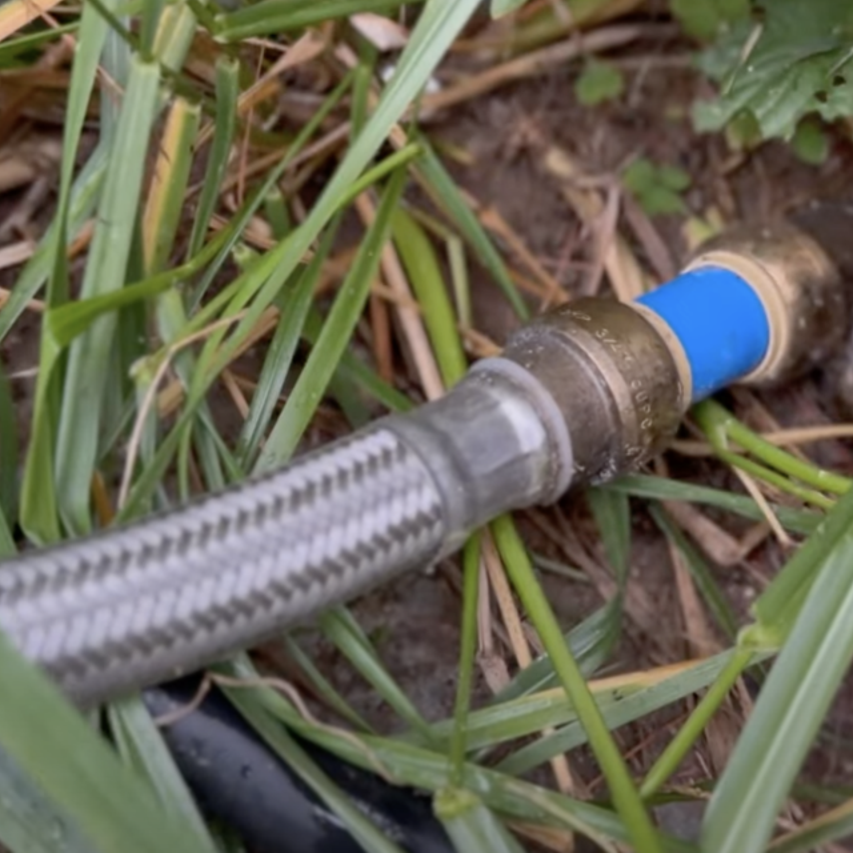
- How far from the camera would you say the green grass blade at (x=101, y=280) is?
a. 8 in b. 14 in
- b
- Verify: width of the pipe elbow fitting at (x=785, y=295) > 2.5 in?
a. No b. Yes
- a
